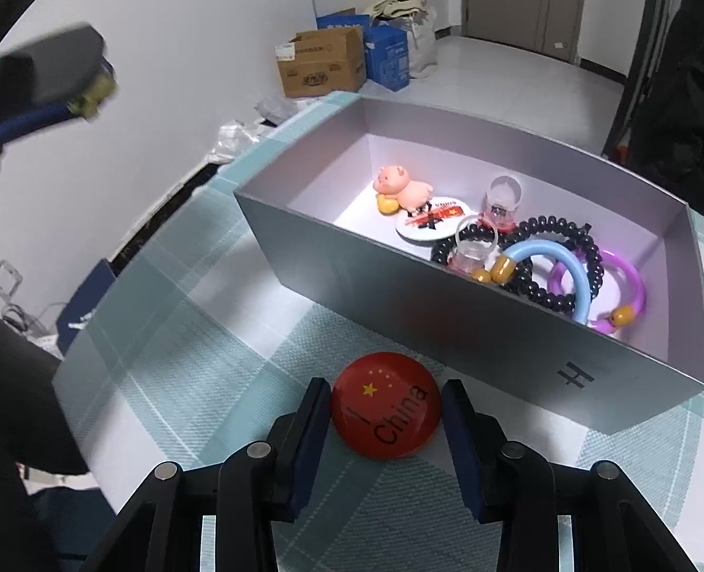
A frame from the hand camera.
<question>Identify whichever of pixel (382, 502) and pixel (529, 71) lies farther from the camera.</question>
<answer>pixel (529, 71)</answer>
<question>How much farther than pixel (197, 539) is pixel (633, 436) from the camera, in cm? No need to be exact.</question>
<answer>3</answer>
<question>How far is pixel (633, 436) from pixel (455, 167), in cm? No need to be exact.</question>
<answer>16</answer>
<question>Which one is farther, camera-wise: pixel (455, 167) or pixel (246, 401)?</question>
<answer>pixel (455, 167)</answer>
<question>Would you say pixel (495, 431) lies more than 3 centimetres from where the camera is? Reply YES or NO.</question>
<answer>YES.</answer>
<question>How far apart are pixel (529, 71) and pixel (197, 539) in real space, point to point, in cm? No need to be exact.</question>
<answer>201</answer>
<question>Give the 3D distance separating pixel (495, 431) and pixel (382, 502). Use cm. No need to be exact.</question>
<answer>6</answer>
